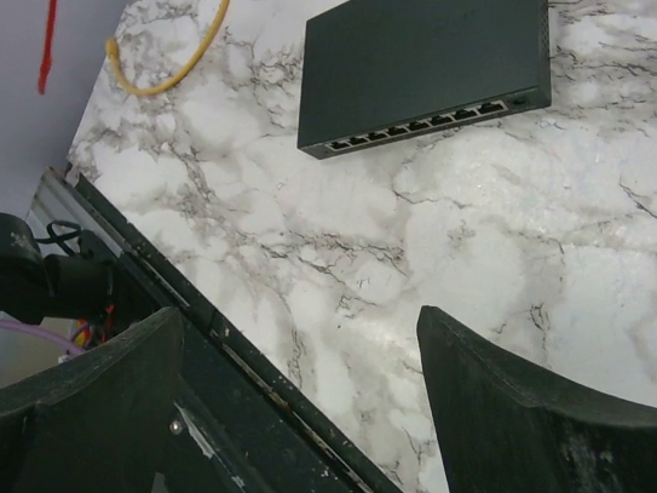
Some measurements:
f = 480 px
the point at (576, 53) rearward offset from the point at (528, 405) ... 17.8cm
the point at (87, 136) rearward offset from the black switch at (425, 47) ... 33.0cm
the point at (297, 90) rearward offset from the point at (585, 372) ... 15.7cm
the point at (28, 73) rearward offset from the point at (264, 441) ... 27.9cm
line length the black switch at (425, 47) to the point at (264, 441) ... 27.8cm
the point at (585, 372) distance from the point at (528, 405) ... 17.6cm
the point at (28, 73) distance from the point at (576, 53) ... 64.6cm
